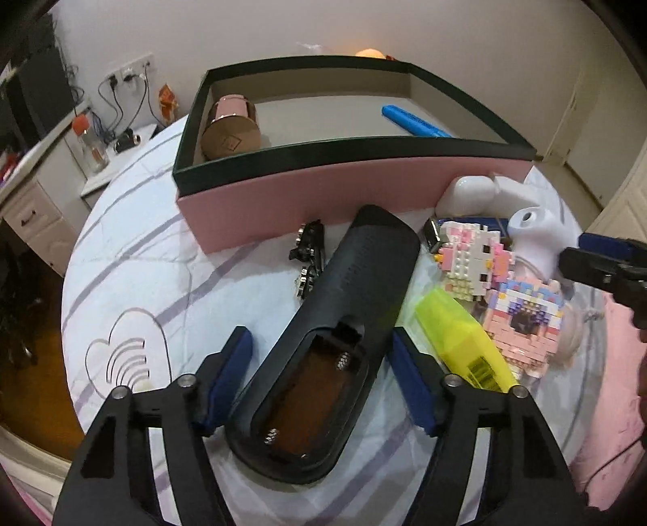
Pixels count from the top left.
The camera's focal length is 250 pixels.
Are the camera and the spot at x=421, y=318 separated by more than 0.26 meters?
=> no
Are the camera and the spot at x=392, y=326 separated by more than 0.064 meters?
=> yes
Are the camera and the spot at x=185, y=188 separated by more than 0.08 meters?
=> yes
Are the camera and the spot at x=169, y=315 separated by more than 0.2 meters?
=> no
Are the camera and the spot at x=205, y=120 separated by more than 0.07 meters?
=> yes
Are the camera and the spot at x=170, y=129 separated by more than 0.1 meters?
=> yes
